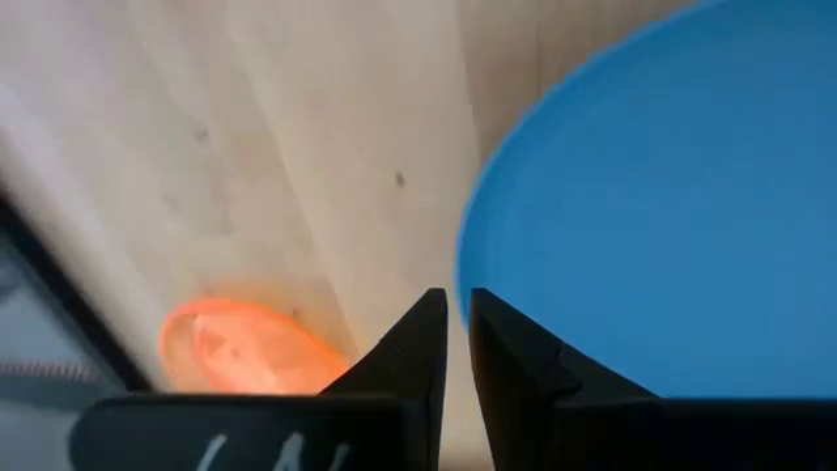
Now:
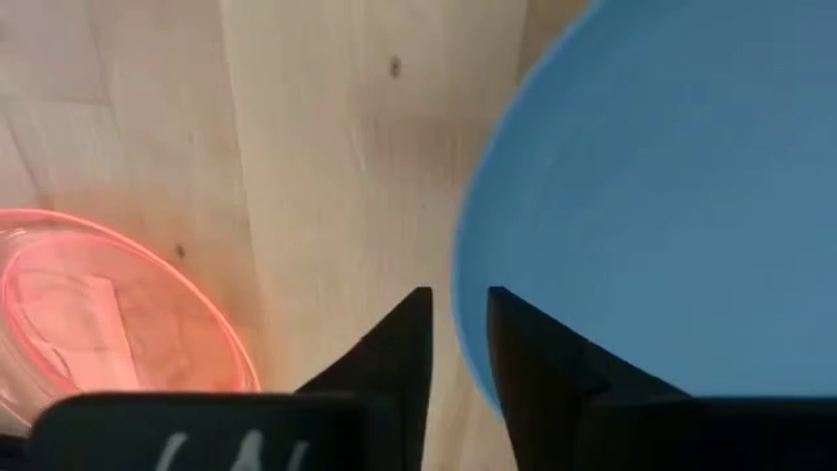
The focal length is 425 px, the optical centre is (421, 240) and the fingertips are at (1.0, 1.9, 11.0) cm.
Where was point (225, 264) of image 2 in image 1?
[324, 317]
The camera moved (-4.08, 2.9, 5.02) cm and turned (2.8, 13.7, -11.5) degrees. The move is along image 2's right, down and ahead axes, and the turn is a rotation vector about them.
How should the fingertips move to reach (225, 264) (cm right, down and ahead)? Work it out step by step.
Same point in image 1: (324, 317)
Lens distortion: small
Without the rotation = (324, 317) rotated by (-2.8, -13.7, 11.5) degrees = (190, 313)
Parallax in y = 313 - 264 = 49 px
Pixels from centre = 313 - 240 = 73 px
Depth = (focal length × move down - pixels from centre × move ahead) / parallax = (425 × 2.9 - 73 × 5.02) / 49 = (1232.5 - 366.46) / 49 = 866.04 / 49 = 17.7 cm
Right of the camera = (x - centre x) × depth / focal length = (225 - 421) × 17.7 / 425 = -8.2 cm
Down from the camera = (y - centre y) × depth / focal length = (264 - 240) × 17.7 / 425 = 1.0 cm
From the fingertips = (right, down, depth) - fingertips = (-8.2, 1.0, 17.7) - (1.0, 1.9, 11.0) = (-9.2, -0.9, 6.7) cm
If I closed now, would that point be between the fingertips? no
